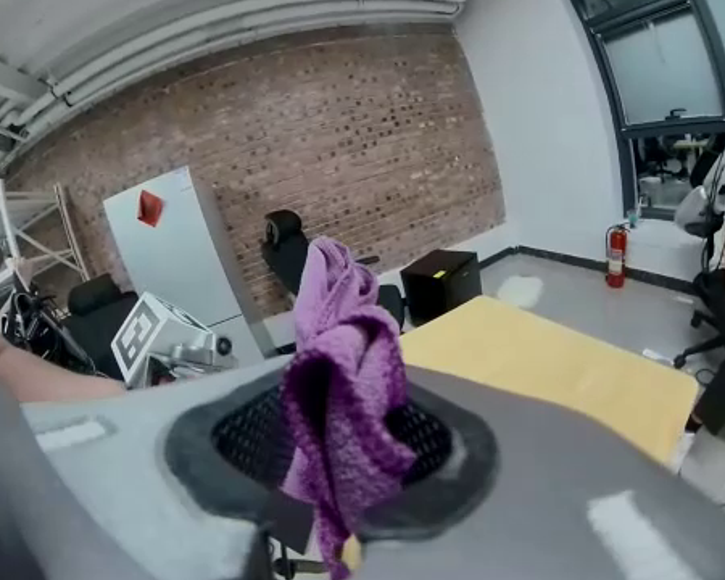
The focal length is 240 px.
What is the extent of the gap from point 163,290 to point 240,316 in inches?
17.08

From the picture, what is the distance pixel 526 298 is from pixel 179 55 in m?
2.651

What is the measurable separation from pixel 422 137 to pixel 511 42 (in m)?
1.161

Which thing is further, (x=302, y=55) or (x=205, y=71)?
(x=302, y=55)

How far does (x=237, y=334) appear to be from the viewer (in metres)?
1.255

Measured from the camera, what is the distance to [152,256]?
3.160 ft

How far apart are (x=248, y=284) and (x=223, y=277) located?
64.1cm

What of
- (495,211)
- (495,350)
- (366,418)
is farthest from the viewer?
(495,211)

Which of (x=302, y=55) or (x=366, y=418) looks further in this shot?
(x=302, y=55)

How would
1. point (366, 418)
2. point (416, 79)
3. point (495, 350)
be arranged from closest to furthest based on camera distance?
1. point (366, 418)
2. point (495, 350)
3. point (416, 79)

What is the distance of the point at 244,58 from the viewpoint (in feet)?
3.877

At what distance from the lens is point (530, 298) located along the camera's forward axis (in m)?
1.118

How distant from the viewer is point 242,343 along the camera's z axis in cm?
128.2

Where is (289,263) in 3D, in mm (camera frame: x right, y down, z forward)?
(-394, -137, 1268)

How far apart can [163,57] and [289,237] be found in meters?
1.602

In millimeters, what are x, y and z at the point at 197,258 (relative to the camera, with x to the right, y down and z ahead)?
(-828, -133, 1059)

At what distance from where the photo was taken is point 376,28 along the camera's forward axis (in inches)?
54.01

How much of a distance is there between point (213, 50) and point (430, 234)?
2.359 m

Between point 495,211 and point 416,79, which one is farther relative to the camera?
point 495,211

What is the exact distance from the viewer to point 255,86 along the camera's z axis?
1.290m

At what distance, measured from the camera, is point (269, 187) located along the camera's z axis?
1.583 m

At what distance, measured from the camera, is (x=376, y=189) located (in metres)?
1.833

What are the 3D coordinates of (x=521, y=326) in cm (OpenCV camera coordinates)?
(39.2, 10.0, 56.4)
